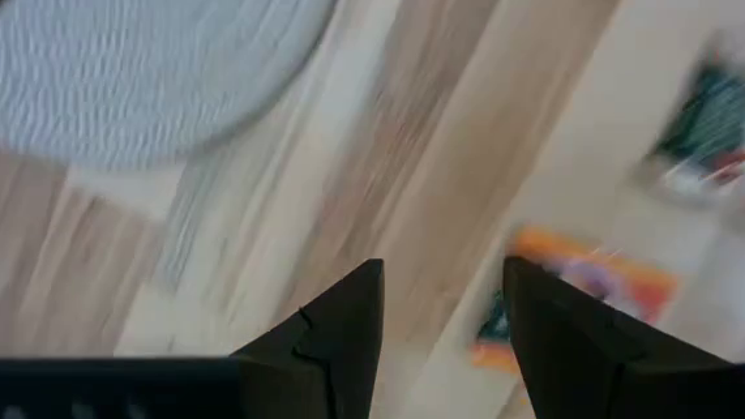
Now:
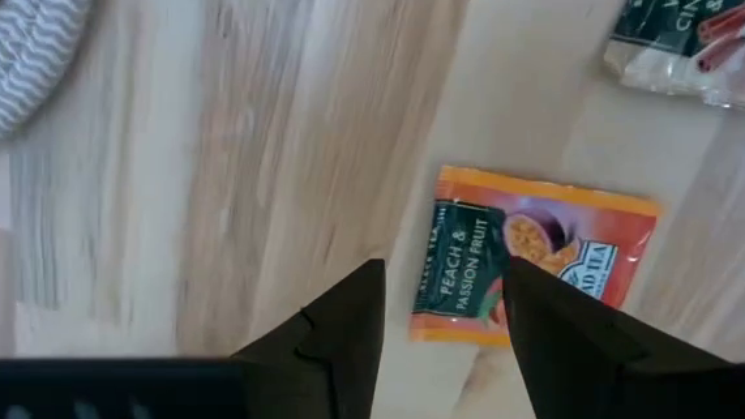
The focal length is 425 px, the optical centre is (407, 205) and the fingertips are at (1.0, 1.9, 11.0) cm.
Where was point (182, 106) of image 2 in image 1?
[335, 149]
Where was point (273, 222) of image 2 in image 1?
[379, 247]
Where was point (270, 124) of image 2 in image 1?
[399, 172]
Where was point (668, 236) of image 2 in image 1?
[680, 302]
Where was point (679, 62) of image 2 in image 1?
[696, 180]
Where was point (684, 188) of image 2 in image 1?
[694, 269]
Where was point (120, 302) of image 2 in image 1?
[231, 296]
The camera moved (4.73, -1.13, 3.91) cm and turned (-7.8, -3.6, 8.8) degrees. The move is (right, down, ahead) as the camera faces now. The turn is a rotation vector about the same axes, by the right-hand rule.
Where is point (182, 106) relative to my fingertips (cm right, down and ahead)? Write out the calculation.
Same point in image 1: (335, 149)
Lens distortion: small
Corrected for the turn = (335, 149) rotated by (7.8, 3.6, -8.8) degrees = (348, 100)
Parallax in x = 348 - 182 = 166 px
Pixels from centre = 348 - 407 = -59 px
Depth = (focal length * move right - pixels from centre * move ahead) / parallax = (425 * 4.73 - (-59) * 3.91) / 166 = (2010.25 - (-230.69)) / 166 = 2240.94 / 166 = 13.5 cm
Right of the camera = (x - centre x) * depth / focal length = (182 - 407) * 13.5 / 425 = -7.1 cm
Down from the camera = (y - centre y) * depth / focal length = (106 - 205) * 13.5 / 425 = -3.1 cm
Offset = (right, down, depth) - fingertips = (-7.1, -3.1, 13.5) - (1.0, 1.9, 11.0) = (-8.1, -5.0, 2.5) cm
Between the fingers? no
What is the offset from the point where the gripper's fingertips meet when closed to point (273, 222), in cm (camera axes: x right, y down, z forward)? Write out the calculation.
Same point in image 1: (379, 247)
Lens distortion: small
Corrected for the turn = (379, 247) rotated by (7.8, 3.6, -8.8) degrees = (408, 191)
Parallax in x = 408 - 273 = 135 px
Pixels from centre = 408 - 407 = 1 px
Depth = (focal length * move right - pixels from centre * move ahead) / parallax = (425 * 4.73 - 1 * 3.91) / 135 = (2010.25 - 3.91) / 135 = 2006.34 / 135 = 14.9 cm
Right of the camera = (x - centre x) * depth / focal length = (273 - 407) * 14.9 / 425 = -4.7 cm
Down from the camera = (y - centre y) * depth / focal length = (222 - 205) * 14.9 / 425 = 0.6 cm
Offset = (right, down, depth) - fingertips = (-4.7, 0.6, 14.9) - (1.0, 1.9, 11.0) = (-5.7, -1.3, 3.9) cm
Between the fingers? no
